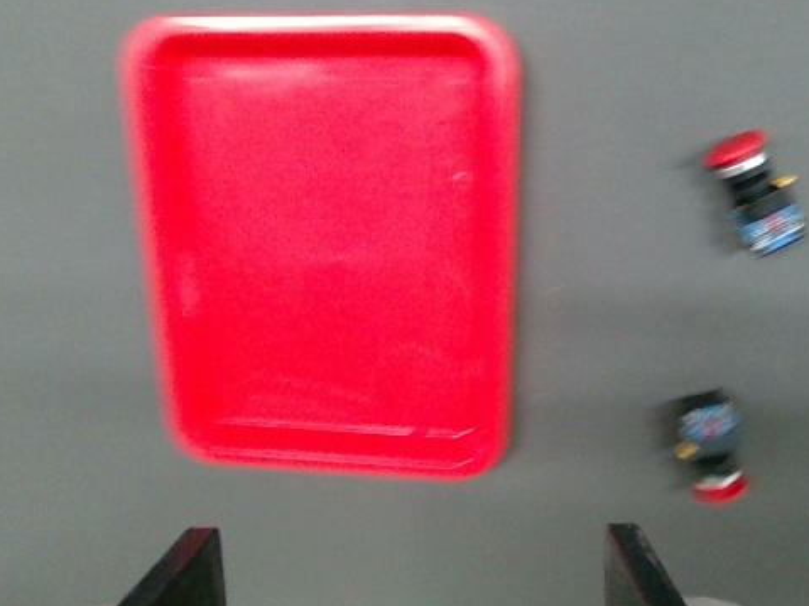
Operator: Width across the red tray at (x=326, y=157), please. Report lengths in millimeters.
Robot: 283 millimeters.
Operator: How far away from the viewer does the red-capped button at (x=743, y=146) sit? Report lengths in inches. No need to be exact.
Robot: 16 inches.
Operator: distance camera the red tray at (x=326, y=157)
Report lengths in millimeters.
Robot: 473 millimeters.
